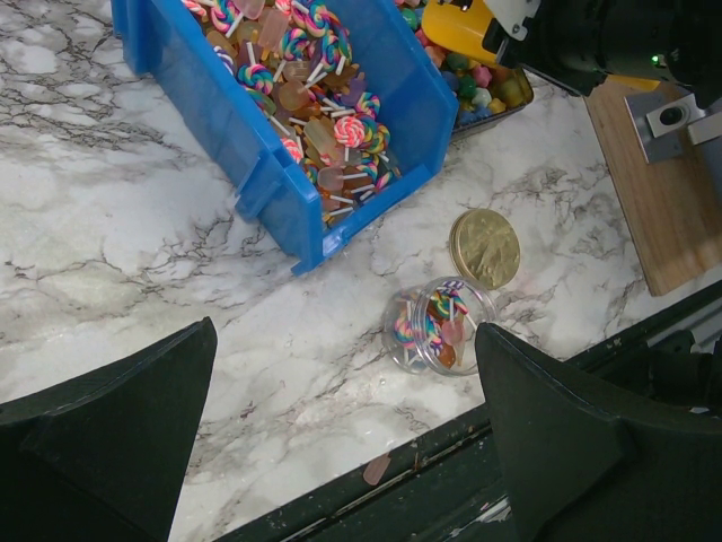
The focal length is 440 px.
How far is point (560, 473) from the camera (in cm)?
8.7
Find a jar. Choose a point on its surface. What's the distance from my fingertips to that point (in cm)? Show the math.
Where the fingertips would meet: pixel (344, 332), depth: about 14.9 cm
Jar: pixel (432, 318), depth: about 36.3 cm
Ahead = object depth - fingertip depth = 36.3 - 14.9 = 21.4 cm
Right of the fingertips: about 6.2 cm
Down from the fingertips: about 1.6 cm
Total distance = sqrt(ahead^2 + right^2 + down^2) = sqrt(21.4^2 + 6.2^2 + 1.6^2) = 22.3 cm
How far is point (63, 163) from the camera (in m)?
0.303
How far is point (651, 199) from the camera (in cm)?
60.0
